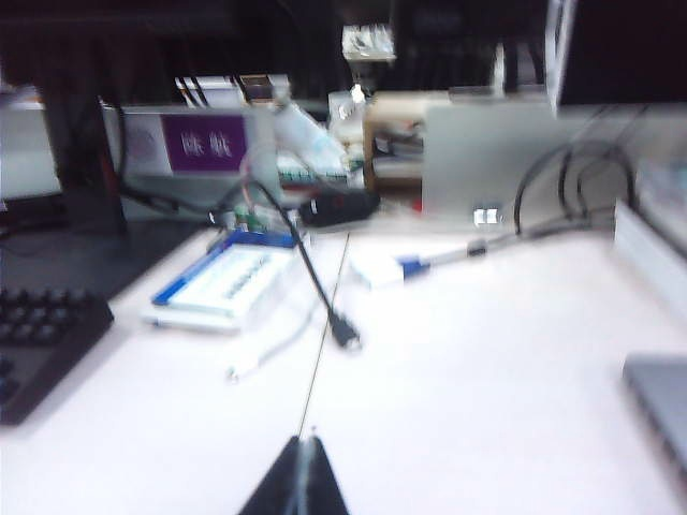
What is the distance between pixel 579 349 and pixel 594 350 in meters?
0.011

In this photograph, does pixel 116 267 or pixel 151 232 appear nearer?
pixel 116 267

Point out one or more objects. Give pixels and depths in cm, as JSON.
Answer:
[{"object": "gray laptop", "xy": [663, 399], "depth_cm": 32.6}]

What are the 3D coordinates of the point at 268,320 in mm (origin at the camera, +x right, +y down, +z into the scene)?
(-80, 59, 466)

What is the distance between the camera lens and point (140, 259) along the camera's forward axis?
1.880ft

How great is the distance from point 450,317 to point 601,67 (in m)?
0.250

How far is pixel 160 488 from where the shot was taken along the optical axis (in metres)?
0.302

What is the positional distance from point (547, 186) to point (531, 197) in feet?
0.078

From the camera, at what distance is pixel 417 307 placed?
1.566 feet

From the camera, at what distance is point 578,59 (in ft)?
1.345

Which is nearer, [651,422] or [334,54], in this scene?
[651,422]

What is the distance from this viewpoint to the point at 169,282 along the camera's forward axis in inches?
21.32

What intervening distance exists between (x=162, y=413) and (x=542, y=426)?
0.885ft

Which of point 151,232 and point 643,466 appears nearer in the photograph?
point 643,466

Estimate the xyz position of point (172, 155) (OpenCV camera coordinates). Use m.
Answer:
(-0.240, -0.139, 0.652)

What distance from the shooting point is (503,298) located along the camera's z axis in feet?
1.591

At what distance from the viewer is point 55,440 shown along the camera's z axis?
341 mm

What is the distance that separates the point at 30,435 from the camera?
0.347 m
